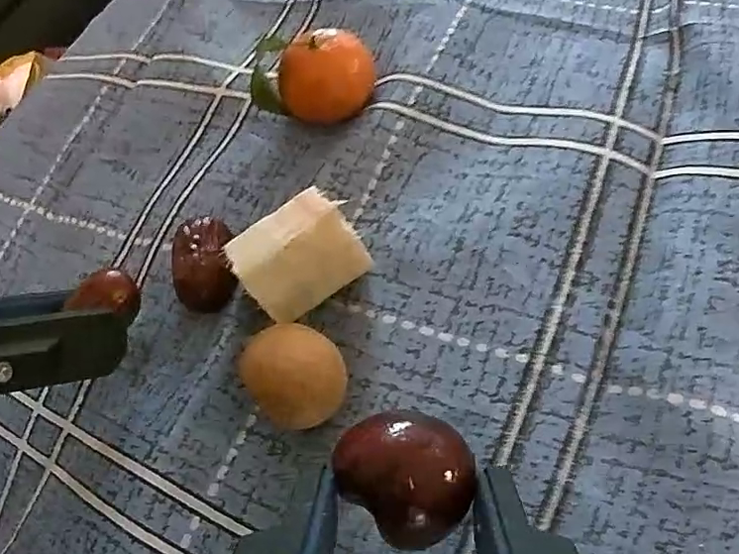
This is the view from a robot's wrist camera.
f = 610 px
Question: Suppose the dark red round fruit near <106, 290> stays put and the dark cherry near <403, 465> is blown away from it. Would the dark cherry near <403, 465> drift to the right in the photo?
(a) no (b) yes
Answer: b

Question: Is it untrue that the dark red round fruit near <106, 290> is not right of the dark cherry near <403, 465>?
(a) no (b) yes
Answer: a

